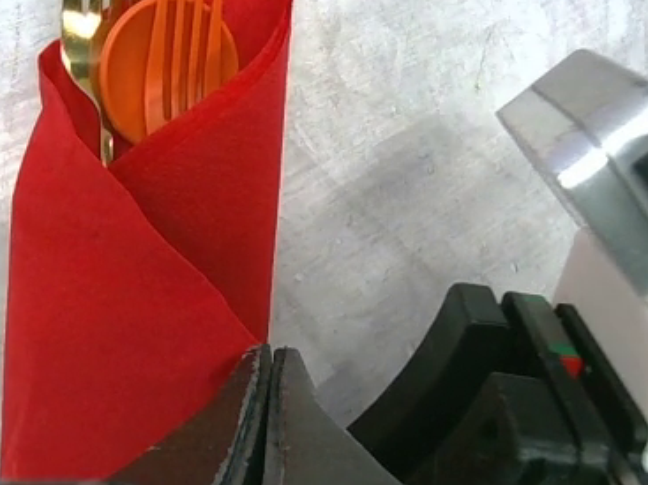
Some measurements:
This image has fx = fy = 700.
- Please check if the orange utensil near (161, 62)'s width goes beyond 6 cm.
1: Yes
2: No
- 2
